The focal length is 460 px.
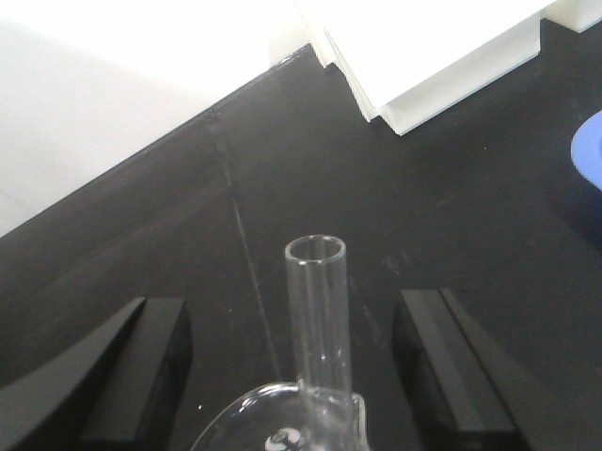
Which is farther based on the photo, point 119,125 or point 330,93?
point 119,125

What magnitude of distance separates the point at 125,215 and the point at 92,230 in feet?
0.166

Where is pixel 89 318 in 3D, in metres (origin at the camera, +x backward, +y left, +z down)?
(-0.451, 0.195, 0.110)

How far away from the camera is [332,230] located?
368 mm

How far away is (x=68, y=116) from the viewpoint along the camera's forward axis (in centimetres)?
57.9

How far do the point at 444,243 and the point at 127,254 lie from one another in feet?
1.100

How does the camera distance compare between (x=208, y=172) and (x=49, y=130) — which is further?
(x=49, y=130)

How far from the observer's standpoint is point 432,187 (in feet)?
1.133

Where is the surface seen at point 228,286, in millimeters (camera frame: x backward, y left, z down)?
(-385, 52, 68)

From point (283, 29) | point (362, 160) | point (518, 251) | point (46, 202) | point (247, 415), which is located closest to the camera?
point (247, 415)

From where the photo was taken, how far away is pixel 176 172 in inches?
22.34

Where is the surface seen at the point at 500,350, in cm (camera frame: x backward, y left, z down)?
(-8.7, -3.9, 2.7)

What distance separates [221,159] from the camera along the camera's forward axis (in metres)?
0.534

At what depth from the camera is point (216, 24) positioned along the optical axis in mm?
558

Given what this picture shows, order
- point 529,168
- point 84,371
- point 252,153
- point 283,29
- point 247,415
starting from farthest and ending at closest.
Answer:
point 283,29 → point 252,153 → point 529,168 → point 247,415 → point 84,371

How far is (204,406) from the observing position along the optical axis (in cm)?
31.5

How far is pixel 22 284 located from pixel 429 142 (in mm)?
501

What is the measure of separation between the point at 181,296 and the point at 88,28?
1.099ft

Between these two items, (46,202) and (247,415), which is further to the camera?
(46,202)

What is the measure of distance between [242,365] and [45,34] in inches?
17.17

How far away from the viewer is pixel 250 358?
323 mm

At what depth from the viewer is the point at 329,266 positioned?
14.2 centimetres

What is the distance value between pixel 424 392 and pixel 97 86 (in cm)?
57.6
